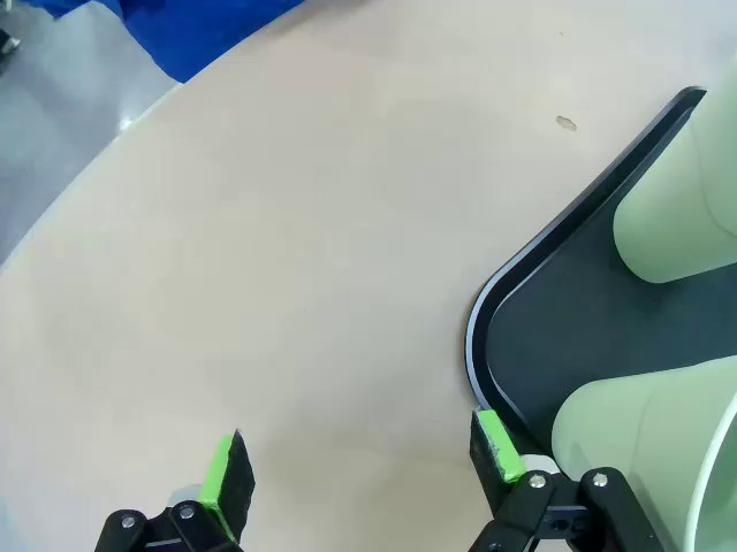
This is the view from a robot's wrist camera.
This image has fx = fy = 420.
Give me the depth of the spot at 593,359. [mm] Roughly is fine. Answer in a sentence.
The distance from the camera to the spot at 593,359 is 228 millimeters.
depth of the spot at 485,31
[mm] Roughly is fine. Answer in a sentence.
The depth of the spot at 485,31 is 278 millimeters.
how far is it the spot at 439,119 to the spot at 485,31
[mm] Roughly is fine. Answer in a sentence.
Measured point to point, the spot at 439,119 and the spot at 485,31 are 96 millimeters apart.
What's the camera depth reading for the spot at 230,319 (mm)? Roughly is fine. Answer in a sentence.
Measured from the camera, the spot at 230,319 is 260 millimeters away.
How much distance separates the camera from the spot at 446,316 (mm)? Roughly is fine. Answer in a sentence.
From the viewpoint of this photo, the spot at 446,316 is 246 millimeters away.
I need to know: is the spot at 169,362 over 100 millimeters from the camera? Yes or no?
Yes
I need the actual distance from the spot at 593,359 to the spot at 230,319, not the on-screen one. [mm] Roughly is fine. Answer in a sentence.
The spot at 593,359 and the spot at 230,319 are 231 millimeters apart.
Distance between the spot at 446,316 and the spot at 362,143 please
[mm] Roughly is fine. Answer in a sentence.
The estimated distance from the spot at 362,143 to the spot at 446,316 is 127 millimeters.
